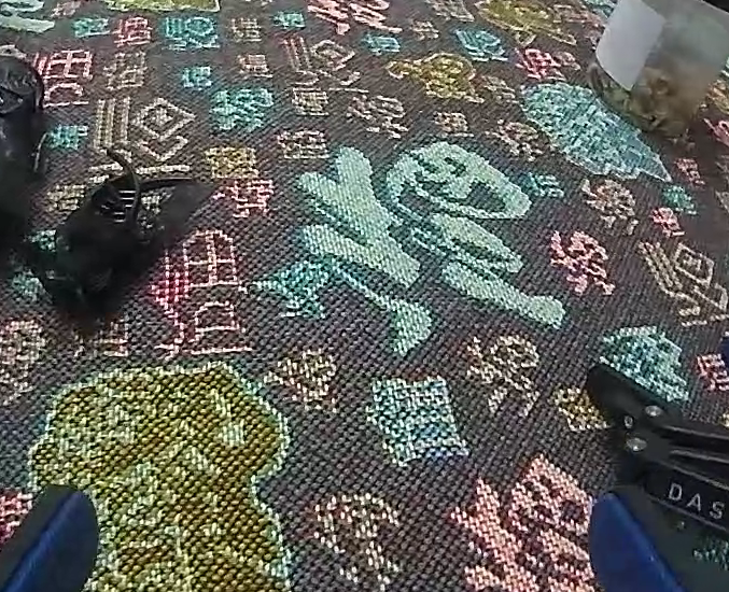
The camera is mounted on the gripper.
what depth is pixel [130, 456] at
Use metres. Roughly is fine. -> 0.22 m.
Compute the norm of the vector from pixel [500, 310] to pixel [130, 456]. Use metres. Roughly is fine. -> 0.17 m.
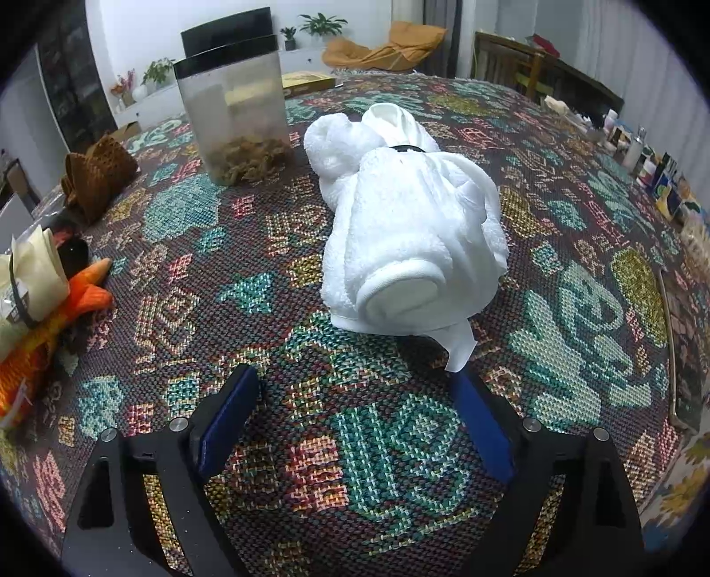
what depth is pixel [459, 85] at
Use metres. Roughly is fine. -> 0.41 m.
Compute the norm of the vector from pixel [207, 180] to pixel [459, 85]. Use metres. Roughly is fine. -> 0.53 m.
